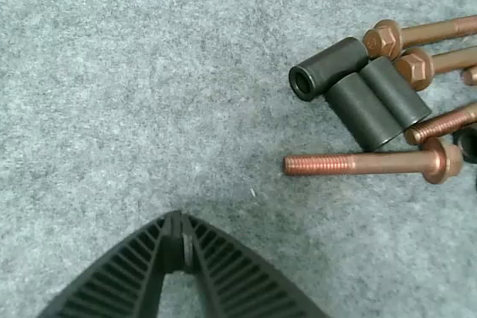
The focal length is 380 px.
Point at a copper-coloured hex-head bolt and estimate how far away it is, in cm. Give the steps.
Location: (438, 161)
Opposite edges: (283, 161), (462, 161)
Apparent size = 462 - 283 = 179 px
Real size ~ 7.5 cm
Distance from the camera = focal length * real size / apparent size = 380 * 7.5 / 179 = 15.9 cm
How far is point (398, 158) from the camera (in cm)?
16.6
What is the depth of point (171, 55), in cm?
19.0
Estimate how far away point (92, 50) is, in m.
0.188
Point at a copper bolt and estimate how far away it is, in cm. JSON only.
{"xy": [444, 125], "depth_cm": 17.7}
